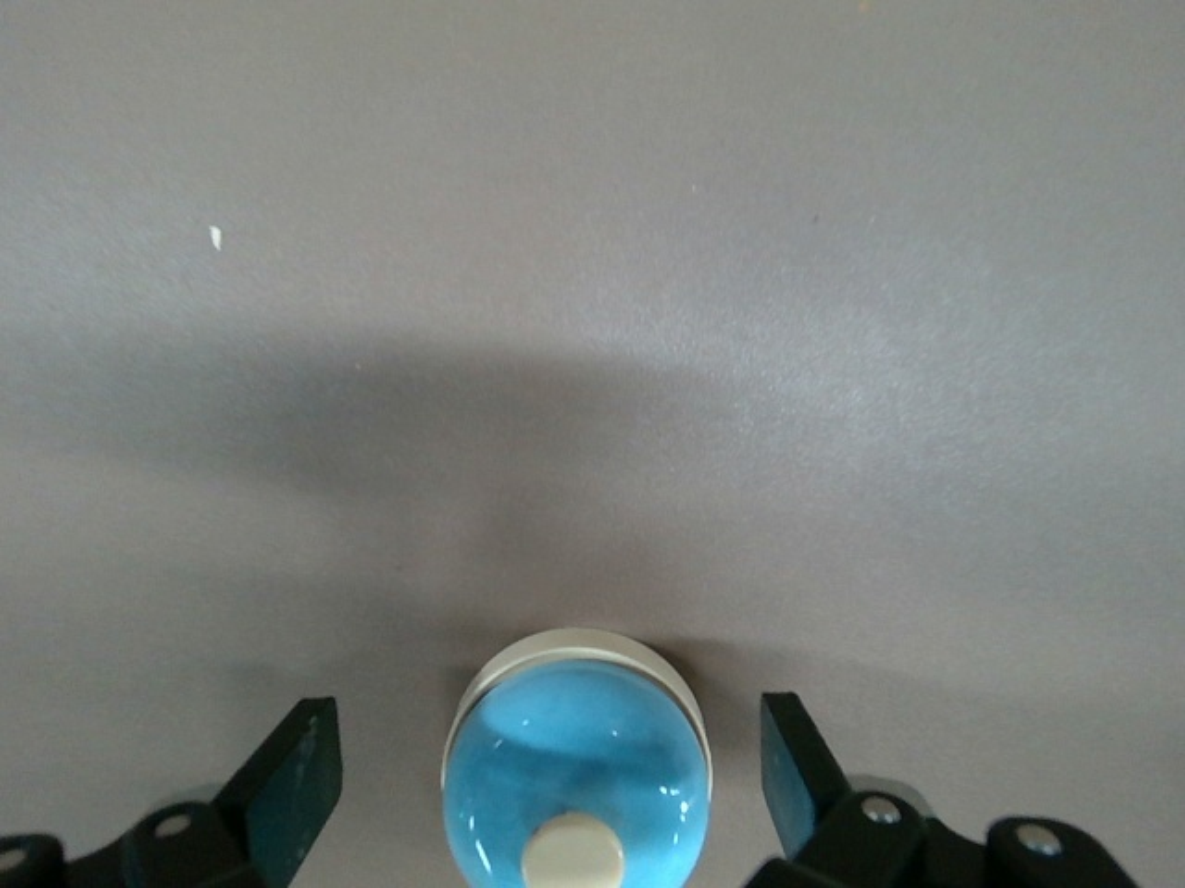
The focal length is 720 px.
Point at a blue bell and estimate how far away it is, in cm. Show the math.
Position in the image: (576, 779)
Edges: (443, 757), (710, 757)
Size in pixels = 710 - 443 = 267 px
Actual size ≈ 5.7 cm
Depth = focal length · actual size / size in pixels = 720 · 5.7 / 267 = 15.4 cm
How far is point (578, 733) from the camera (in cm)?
14.4
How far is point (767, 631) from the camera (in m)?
0.170
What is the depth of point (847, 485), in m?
0.167
